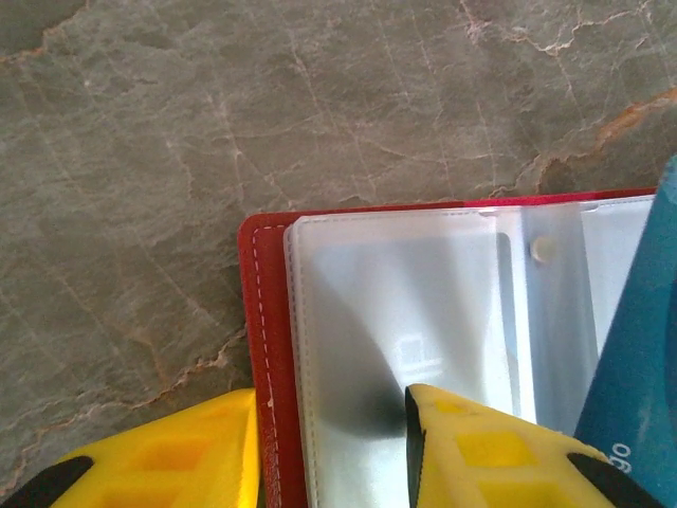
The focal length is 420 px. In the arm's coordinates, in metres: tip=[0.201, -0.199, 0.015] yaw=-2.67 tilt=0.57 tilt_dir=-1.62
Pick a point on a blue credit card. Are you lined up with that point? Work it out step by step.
Blue credit card: at (638, 369)
Going straight down, the gripper lands at: (338, 408)
Error right in the picture ≈ 0.058 m
Error up in the picture ≈ 0.008 m
Picture right, in the arm's axes = (cos(yaw), sin(yaw)) = (cos(-2.67), sin(-2.67)) = (-0.891, -0.454)
Picture up, in the arm's axes = (-sin(yaw), cos(yaw)) = (0.454, -0.891)
Move = error right · picture right + error up · picture up = 0.058 · (-0.891, -0.454) + 0.008 · (0.454, -0.891) = (-0.048, -0.033) m
Target = tip + move = (0.201, -0.199) + (-0.048, -0.033) = (0.153, -0.232) m
Length of the move = √((-0.048)² + (-0.033)²) = 0.058 m
Lined up (within 0.02 m)? 0.058 ≥ 0.02, so no
